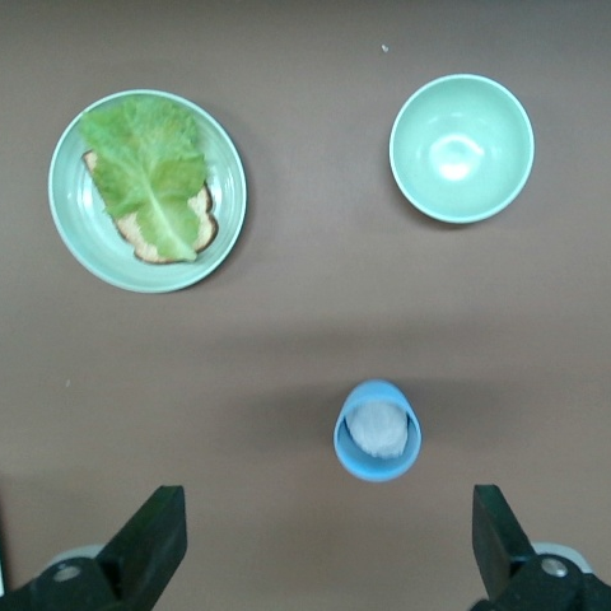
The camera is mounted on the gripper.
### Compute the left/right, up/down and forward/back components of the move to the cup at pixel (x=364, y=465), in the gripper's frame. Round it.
right by 1 cm, down by 11 cm, forward by 30 cm

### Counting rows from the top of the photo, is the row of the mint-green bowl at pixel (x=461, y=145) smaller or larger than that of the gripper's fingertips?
smaller

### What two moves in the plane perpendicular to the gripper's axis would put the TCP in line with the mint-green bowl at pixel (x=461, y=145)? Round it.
right by 11 cm, up by 20 cm

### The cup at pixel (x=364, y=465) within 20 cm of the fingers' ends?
no

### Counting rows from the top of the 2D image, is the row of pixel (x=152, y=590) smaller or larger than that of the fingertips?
larger

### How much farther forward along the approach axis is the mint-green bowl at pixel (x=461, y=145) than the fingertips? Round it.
35 cm

